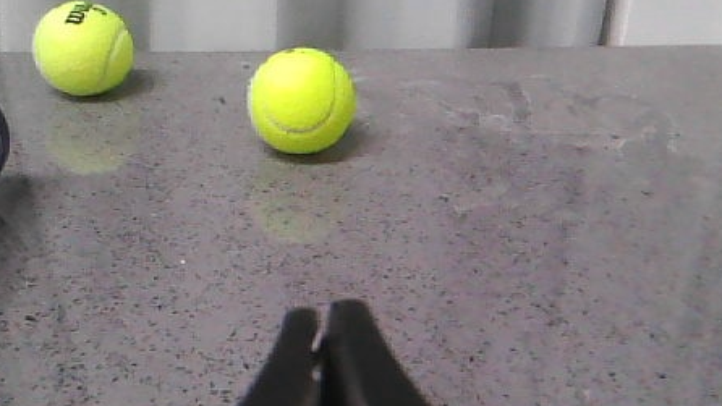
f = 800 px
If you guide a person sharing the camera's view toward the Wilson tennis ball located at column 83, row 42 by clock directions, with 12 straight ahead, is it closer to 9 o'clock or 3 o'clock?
9 o'clock
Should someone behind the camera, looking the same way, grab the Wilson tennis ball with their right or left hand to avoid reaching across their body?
left
